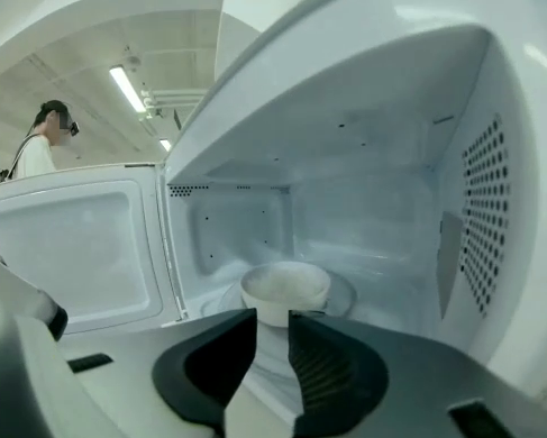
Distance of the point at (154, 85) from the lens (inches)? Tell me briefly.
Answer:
It's 74.1 inches away.
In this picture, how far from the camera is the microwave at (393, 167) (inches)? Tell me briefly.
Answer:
I'd say 8.3 inches.
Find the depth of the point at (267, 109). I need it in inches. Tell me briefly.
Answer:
Somewhere near 2.5 inches.
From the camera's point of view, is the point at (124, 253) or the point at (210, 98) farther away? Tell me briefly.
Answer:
It would be the point at (124, 253).
